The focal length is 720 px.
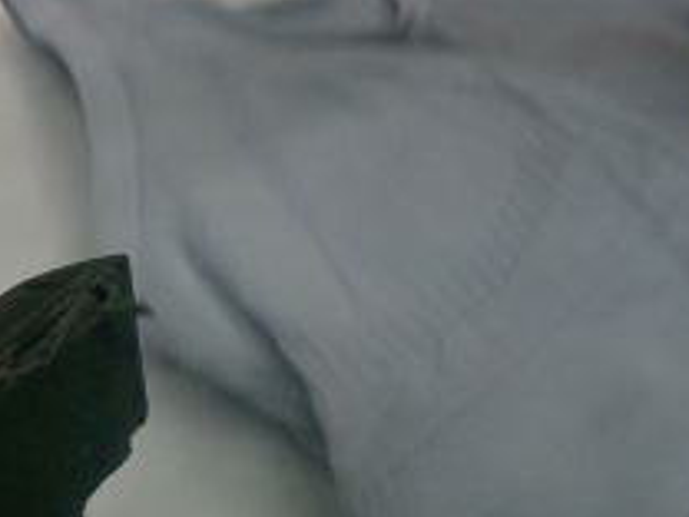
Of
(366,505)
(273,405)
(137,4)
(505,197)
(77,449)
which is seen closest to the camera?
(77,449)

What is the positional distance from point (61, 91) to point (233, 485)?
18.1 centimetres

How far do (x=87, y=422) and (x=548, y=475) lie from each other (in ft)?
0.391

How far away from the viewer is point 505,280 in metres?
0.197

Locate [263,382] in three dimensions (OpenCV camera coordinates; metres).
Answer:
(-0.019, 0.030, 0.175)

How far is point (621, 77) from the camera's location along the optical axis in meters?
0.279

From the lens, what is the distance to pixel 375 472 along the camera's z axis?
0.155m

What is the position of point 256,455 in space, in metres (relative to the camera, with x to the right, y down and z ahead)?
(-0.022, 0.051, 0.190)

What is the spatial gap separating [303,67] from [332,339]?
3.95 inches

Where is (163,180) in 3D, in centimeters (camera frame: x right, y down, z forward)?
(-4.8, -2.1, 20.1)

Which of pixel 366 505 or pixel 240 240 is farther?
pixel 240 240

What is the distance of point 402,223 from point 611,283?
2.48 inches

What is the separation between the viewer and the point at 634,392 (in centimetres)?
18.5

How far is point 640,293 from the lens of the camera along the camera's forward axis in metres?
0.202

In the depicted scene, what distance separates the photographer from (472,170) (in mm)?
218

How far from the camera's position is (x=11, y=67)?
0.301m

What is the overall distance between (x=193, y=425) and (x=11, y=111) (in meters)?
0.157

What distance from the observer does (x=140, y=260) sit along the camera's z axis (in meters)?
0.185

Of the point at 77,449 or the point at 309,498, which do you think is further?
the point at 309,498

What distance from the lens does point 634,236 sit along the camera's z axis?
8.27 inches

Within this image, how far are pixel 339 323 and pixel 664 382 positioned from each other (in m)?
0.091

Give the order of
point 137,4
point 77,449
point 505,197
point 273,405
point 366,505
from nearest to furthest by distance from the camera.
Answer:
point 77,449 < point 366,505 < point 273,405 < point 505,197 < point 137,4

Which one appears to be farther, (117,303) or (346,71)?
(346,71)
